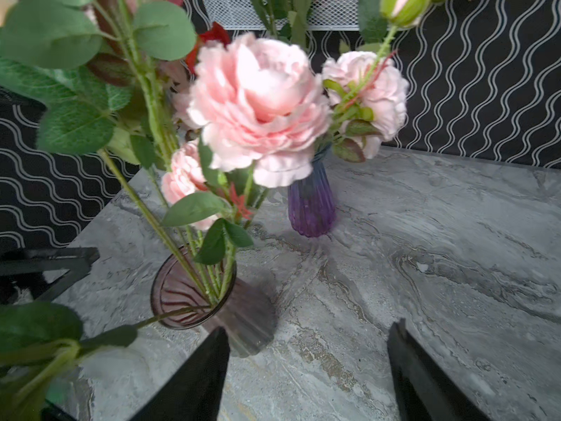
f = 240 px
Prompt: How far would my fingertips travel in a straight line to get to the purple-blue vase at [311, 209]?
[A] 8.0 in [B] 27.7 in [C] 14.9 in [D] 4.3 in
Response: [C] 14.9 in

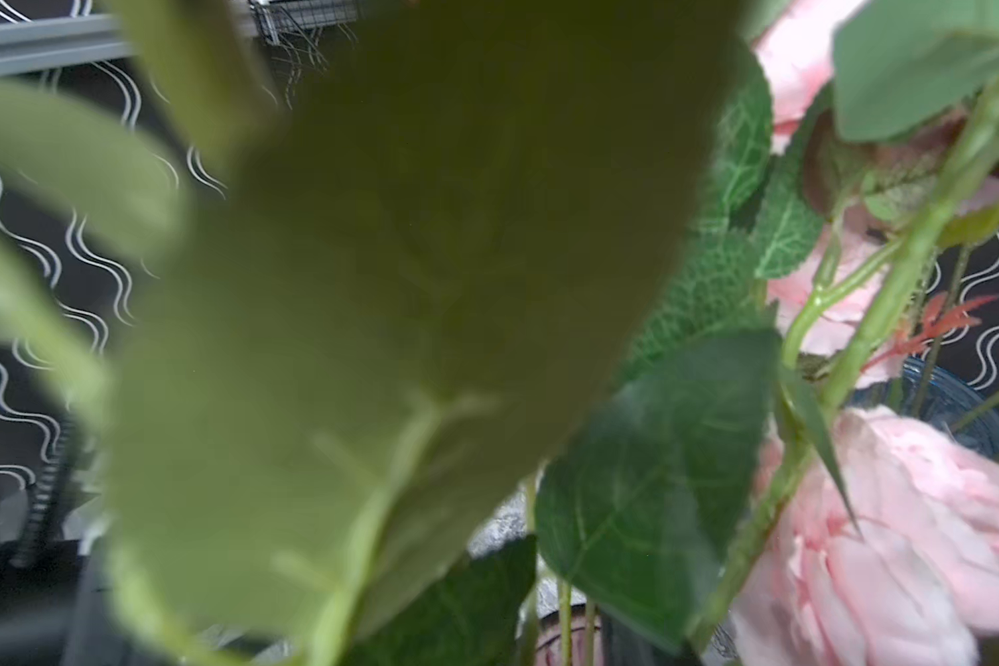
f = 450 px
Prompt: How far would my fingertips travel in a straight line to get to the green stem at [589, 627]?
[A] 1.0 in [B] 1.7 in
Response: [A] 1.0 in

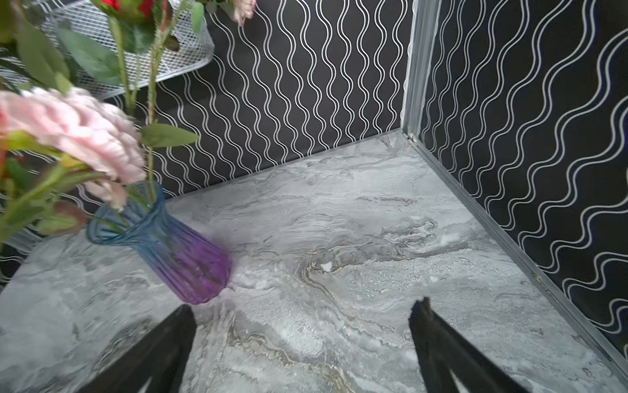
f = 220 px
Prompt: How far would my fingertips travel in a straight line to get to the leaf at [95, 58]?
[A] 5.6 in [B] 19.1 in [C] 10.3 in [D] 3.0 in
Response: [C] 10.3 in

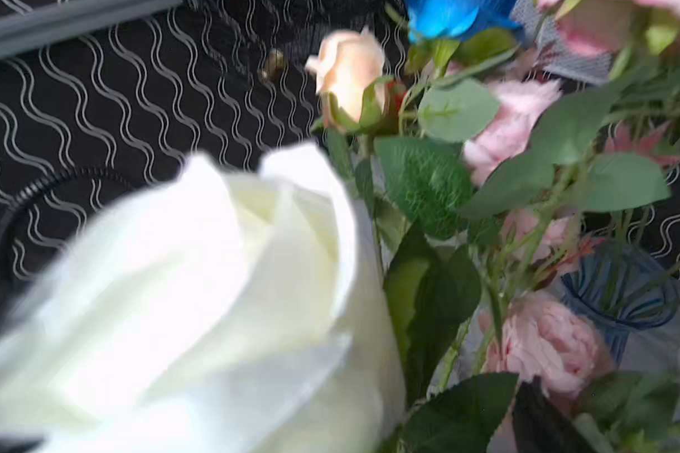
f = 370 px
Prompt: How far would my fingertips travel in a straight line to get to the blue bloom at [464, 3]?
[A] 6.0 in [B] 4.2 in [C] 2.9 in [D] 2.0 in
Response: [A] 6.0 in

